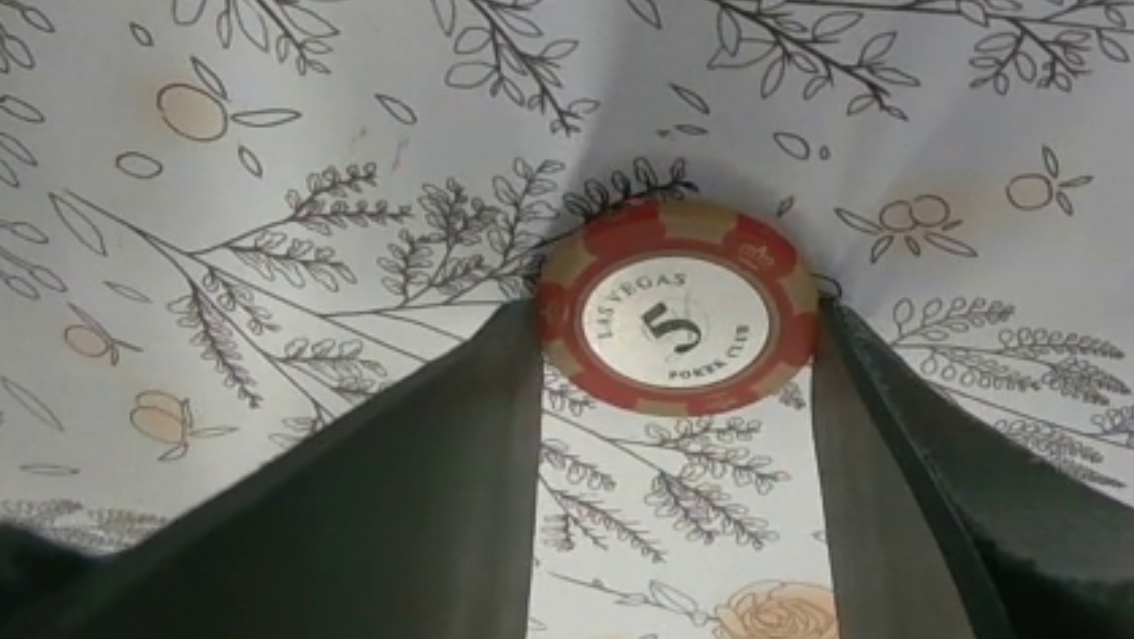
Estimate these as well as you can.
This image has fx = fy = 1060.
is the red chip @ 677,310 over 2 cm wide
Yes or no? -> yes
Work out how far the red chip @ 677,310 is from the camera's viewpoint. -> 14.4 cm
